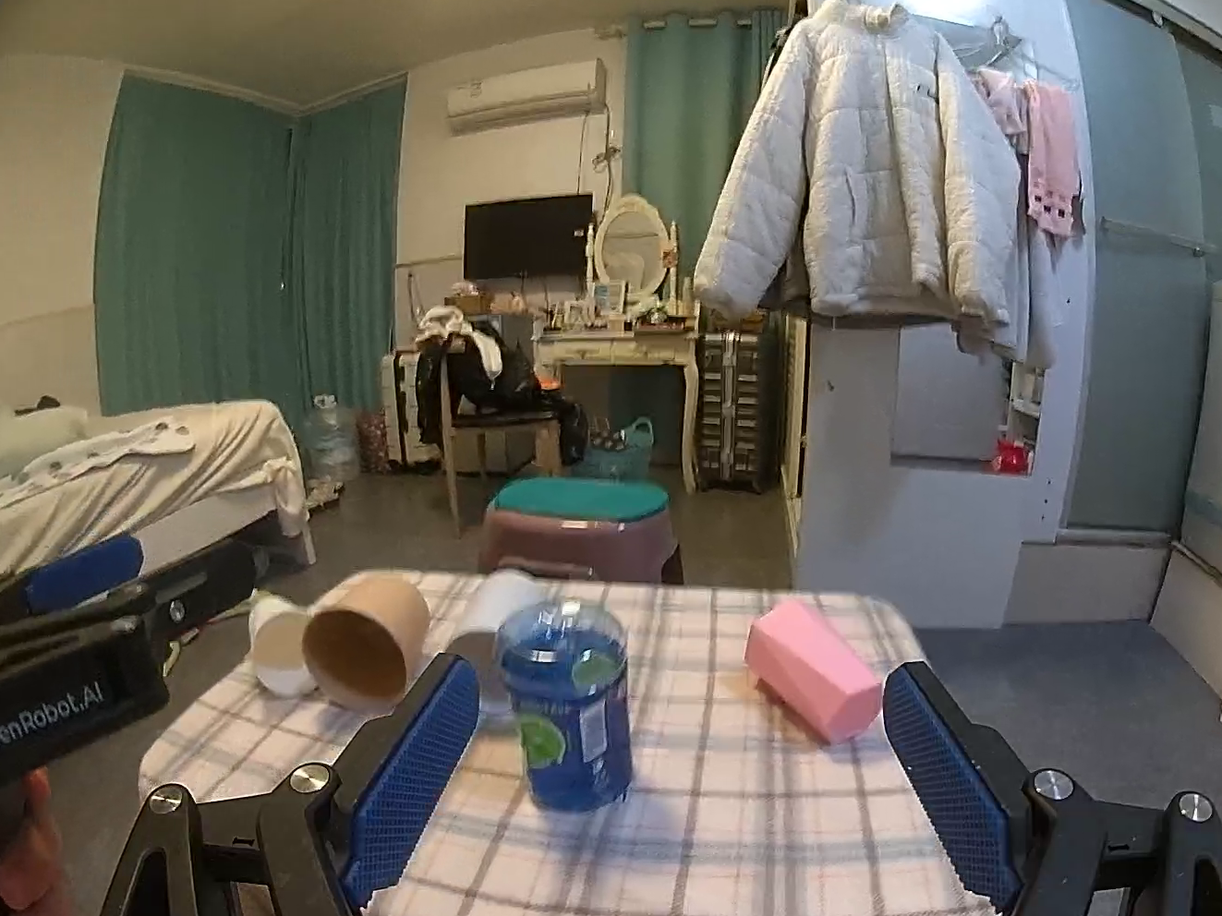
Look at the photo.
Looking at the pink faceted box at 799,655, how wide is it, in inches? 2.3 in.
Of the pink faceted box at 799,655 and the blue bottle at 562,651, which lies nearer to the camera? The blue bottle.
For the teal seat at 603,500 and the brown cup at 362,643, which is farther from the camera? The teal seat.
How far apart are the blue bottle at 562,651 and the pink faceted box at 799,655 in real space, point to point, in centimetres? 16.8 cm.
